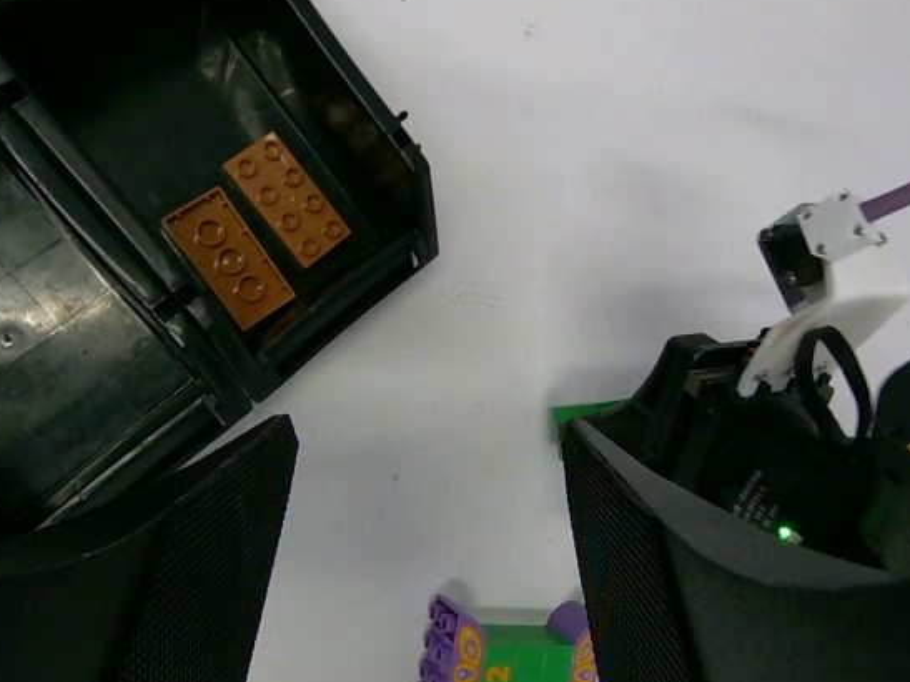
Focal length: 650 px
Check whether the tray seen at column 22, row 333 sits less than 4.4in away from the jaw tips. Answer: No.
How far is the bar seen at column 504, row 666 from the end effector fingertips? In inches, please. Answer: Close to 10.0in.
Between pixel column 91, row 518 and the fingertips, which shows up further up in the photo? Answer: In the photo, the fingertips appear further up.
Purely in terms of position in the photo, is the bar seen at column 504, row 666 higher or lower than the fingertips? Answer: In the photo, the bar seen at column 504, row 666 appears lower than the fingertips.
